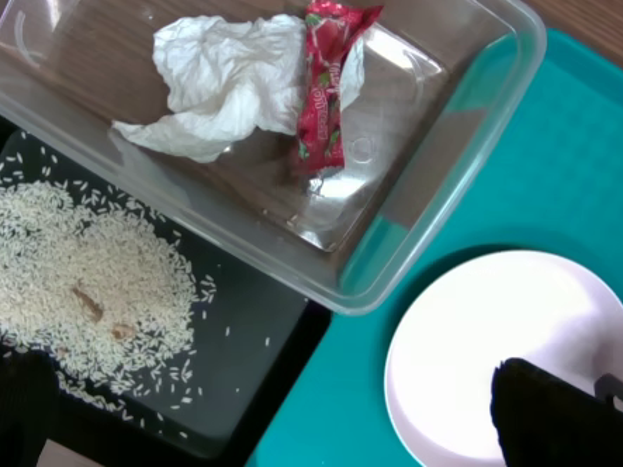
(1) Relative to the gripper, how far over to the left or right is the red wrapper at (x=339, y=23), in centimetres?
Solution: right by 4.1cm
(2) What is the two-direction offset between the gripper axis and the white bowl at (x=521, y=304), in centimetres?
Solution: right by 18.2cm and down by 13.7cm
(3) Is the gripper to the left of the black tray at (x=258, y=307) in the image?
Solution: nope
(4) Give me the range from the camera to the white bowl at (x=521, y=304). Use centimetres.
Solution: 34.0cm
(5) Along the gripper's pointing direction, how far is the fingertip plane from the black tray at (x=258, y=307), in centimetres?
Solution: 20.6cm
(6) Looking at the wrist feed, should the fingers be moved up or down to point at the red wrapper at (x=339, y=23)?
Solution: up
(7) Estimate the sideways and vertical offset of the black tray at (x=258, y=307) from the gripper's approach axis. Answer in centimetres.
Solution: left by 1.5cm and down by 14.0cm
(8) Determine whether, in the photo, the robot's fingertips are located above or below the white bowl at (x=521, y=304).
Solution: below
